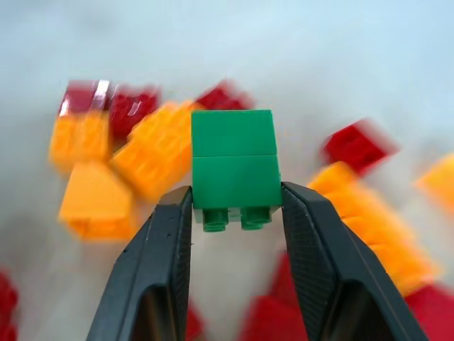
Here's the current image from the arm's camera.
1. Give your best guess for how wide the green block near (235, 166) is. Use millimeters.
31 millimeters
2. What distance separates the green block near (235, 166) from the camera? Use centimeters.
9.9 centimeters
